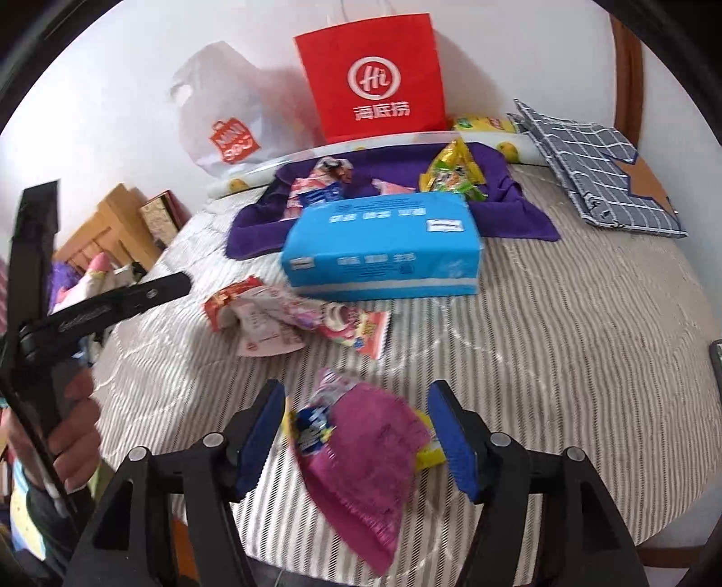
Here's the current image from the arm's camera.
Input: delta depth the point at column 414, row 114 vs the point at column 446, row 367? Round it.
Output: 0.19 m.
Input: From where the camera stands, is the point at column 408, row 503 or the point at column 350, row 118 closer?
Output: The point at column 408, row 503.
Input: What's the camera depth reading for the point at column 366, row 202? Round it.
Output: 0.23 m.
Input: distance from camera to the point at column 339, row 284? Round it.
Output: 0.23 m.
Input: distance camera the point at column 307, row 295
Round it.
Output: 0.24 m.
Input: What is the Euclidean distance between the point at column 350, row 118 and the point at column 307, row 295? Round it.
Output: 0.38 m.
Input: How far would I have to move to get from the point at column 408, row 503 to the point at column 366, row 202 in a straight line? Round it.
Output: 0.24 m.
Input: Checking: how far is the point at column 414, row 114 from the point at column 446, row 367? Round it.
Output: 0.43 m.
